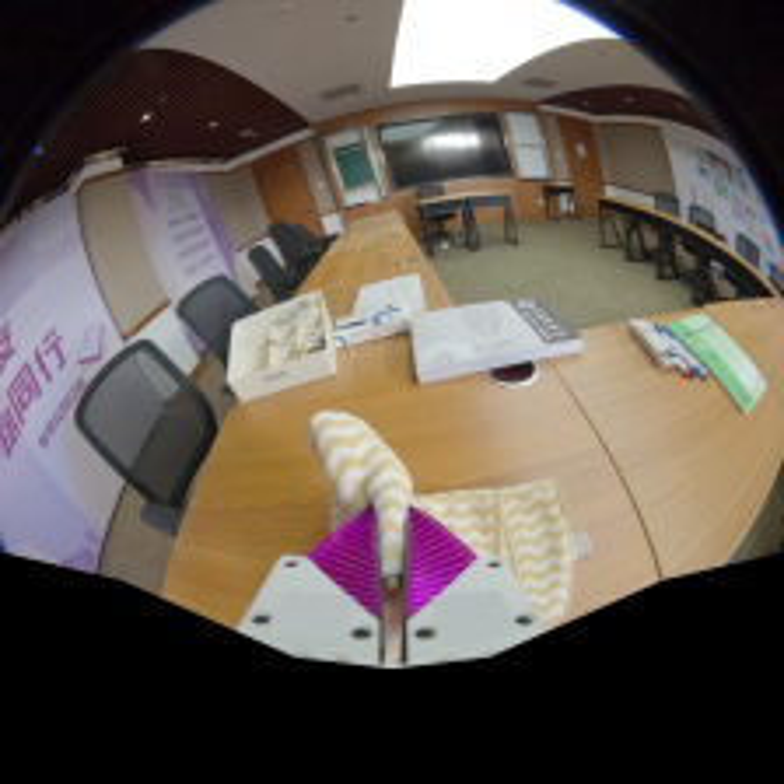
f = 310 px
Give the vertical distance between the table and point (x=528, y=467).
Roughly 0.0 in.
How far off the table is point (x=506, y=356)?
Roughly 0.7 in.
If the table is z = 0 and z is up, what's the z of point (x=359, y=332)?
Roughly 0.9 in.
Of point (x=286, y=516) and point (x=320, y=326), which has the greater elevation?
Point (x=320, y=326).
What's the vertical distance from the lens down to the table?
Roughly 11.5 in.
